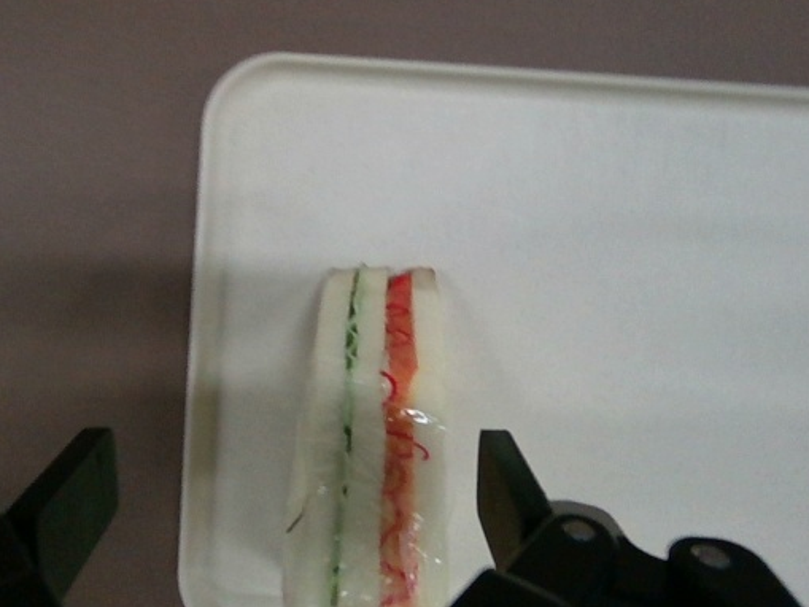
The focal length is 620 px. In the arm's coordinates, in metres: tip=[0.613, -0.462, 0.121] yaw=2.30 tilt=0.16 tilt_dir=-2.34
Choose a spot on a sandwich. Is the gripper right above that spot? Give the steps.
Sandwich: at (375, 455)
Where the gripper would land: (314, 385)
Error right in the picture ≈ 0.021 m
Error up in the picture ≈ -0.020 m
Picture right, in the arm's axes = (cos(yaw), sin(yaw)) = (cos(2.30), sin(2.30)) = (-0.666, 0.746)
Picture up, in the arm's axes = (-sin(yaw), cos(yaw)) = (-0.746, -0.666)
Move = error right × picture right + error up × picture up = 0.021 × (-0.666, 0.746) + (-0.020) × (-0.746, -0.666) = (0.001, 0.029) m
Target = tip + move = (0.613, -0.462) + (0.001, 0.029) = (0.614, -0.433) m
Length of the move = √(0.001² + 0.029²) = 0.029 m
Lined up (within 0.02 m)? 0.029 ≥ 0.02, so no
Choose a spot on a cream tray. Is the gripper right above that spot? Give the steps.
Cream tray: at (630, 250)
Where the gripper would land: (314, 385)
Error right in the picture ≈ 0.140 m
Error up in the picture ≈ 0.045 m
Picture right, in the arm's axes = (cos(yaw), sin(yaw)) = (cos(2.30), sin(2.30)) = (-0.666, 0.746)
Picture up, in the arm's axes = (-sin(yaw), cos(yaw)) = (-0.746, -0.666)
Move = error right × picture right + error up × picture up = 0.140 × (-0.666, 0.746) + 0.045 × (-0.746, -0.666) = (-0.127, 0.074) m
Target = tip + move = (0.613, -0.462) + (-0.127, 0.074) = (0.486, -0.388) m
Length of the move = √((-0.127)² + 0.074²) = 0.147 m
Lined up (within 0.02 m)? 0.147 ≥ 0.02, so no
